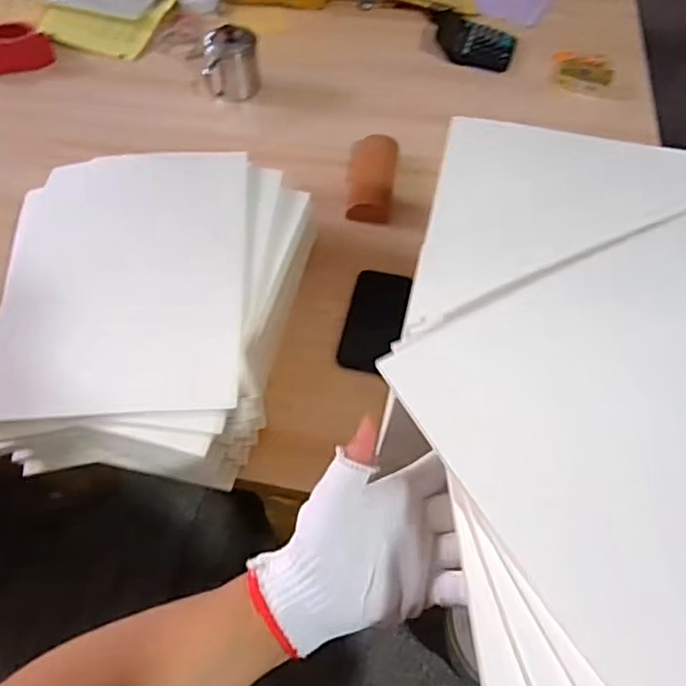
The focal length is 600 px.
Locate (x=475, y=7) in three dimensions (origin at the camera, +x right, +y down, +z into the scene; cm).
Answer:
(27.2, -68.8, 120.1)

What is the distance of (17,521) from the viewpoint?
1.53m

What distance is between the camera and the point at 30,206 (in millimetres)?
743

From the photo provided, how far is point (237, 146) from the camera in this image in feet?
3.59

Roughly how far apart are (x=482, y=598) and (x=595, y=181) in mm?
336

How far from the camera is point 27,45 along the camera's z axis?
1.09 meters

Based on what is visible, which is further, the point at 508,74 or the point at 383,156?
the point at 508,74

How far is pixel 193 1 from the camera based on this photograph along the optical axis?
47.03 inches

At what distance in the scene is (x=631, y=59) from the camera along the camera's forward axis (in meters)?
1.10

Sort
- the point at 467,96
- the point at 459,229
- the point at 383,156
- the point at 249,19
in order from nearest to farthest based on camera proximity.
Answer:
the point at 459,229 → the point at 383,156 → the point at 467,96 → the point at 249,19

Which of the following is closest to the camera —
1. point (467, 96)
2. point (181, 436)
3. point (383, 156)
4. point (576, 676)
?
point (576, 676)

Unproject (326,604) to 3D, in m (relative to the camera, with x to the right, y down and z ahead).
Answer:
(-0.010, 0.157, 0.372)

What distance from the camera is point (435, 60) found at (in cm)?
109.3

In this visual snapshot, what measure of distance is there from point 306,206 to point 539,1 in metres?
0.83

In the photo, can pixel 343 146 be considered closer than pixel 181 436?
No

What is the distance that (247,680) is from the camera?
37.7 cm

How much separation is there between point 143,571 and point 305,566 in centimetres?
128.3

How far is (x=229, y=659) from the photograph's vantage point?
37.4 cm

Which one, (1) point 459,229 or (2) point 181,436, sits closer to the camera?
(1) point 459,229

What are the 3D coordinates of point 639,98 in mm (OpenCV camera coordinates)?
(514, -426, 1038)

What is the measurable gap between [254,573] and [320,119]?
0.91 m

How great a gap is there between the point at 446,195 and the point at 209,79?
69.1cm

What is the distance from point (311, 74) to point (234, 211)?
0.53 metres
